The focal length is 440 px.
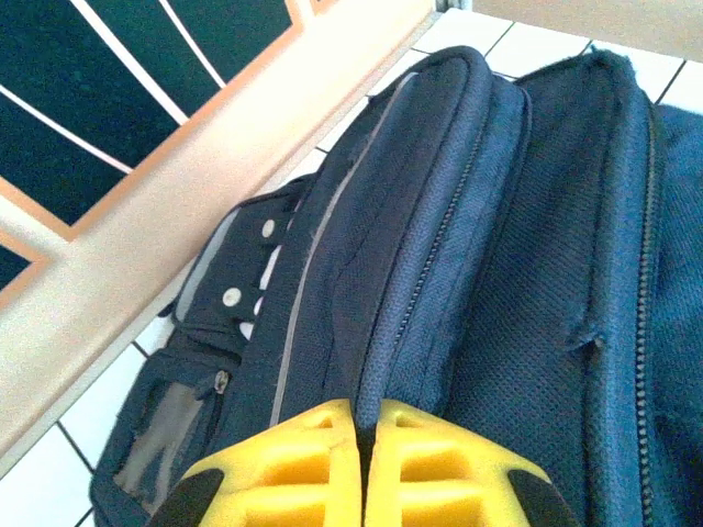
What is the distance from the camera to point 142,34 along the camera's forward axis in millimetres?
359

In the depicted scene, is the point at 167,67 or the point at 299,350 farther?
the point at 167,67

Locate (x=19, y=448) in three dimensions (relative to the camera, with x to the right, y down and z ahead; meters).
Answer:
(-0.321, 0.177, 0.418)

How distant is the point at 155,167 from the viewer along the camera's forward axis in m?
0.421

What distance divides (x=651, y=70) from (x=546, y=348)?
0.530m

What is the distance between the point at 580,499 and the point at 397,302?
4.9cm

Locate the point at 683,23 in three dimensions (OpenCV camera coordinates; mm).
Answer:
(371, -269, 479)

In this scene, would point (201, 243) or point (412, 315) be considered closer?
point (412, 315)

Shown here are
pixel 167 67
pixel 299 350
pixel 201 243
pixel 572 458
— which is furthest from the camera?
pixel 201 243

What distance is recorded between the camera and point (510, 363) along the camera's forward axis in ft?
0.315

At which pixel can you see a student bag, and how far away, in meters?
[527,286], 0.102 meters

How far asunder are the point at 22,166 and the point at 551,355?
399 millimetres

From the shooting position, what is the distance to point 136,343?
44.7 cm

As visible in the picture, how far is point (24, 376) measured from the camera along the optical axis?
0.416 meters

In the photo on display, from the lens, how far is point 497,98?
12.2cm

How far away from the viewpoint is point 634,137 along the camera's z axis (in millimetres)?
103

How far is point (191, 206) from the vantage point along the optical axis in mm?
473

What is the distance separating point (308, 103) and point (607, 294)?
50.1cm
